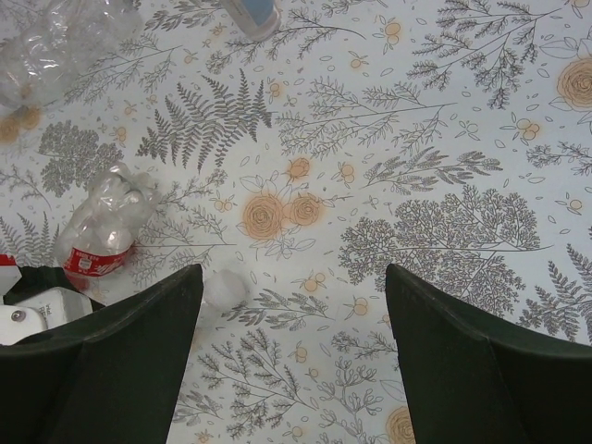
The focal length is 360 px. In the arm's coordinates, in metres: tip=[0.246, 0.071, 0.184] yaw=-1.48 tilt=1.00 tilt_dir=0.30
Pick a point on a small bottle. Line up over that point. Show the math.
Small bottle: at (257, 18)
Going straight down, the gripper lands at: (356, 266)
Error right in the picture ≈ -0.079 m
Error up in the picture ≈ 0.218 m
Picture right, in the arm's axes = (cos(yaw), sin(yaw)) = (cos(-1.48), sin(-1.48)) = (0.091, -0.996)
Picture up, in the arm's axes = (-sin(yaw), cos(yaw)) = (0.996, 0.091)
Move = error right × picture right + error up × picture up = -0.079 × (0.091, -0.996) + 0.218 × (0.996, 0.091) = (0.210, 0.099) m
Goal = tip + move = (0.246, 0.071) + (0.210, 0.099) = (0.456, 0.170) m
Length of the move = √(0.210² + 0.099²) = 0.232 m
Already lined up (within 0.02 m)? 0.232 ≥ 0.02, so no
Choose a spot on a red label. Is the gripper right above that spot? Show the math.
Red label: at (87, 264)
Going straight down, the gripper lands at: (356, 266)
Error right in the picture ≈ -0.248 m
Error up in the picture ≈ 0.000 m
Picture right, in the arm's axes = (cos(yaw), sin(yaw)) = (cos(-1.48), sin(-1.48)) = (0.091, -0.996)
Picture up, in the arm's axes = (-sin(yaw), cos(yaw)) = (0.996, 0.091)
Move = error right × picture right + error up × picture up = -0.248 × (0.091, -0.996) + 0.000 × (0.996, 0.091) = (-0.023, 0.247) m
Goal = tip + move = (0.246, 0.071) + (-0.023, 0.247) = (0.223, 0.318) m
Length of the move = √((-0.023)² + 0.247²) = 0.248 m
Lined up (within 0.02 m)? 0.248 ≥ 0.02, so no
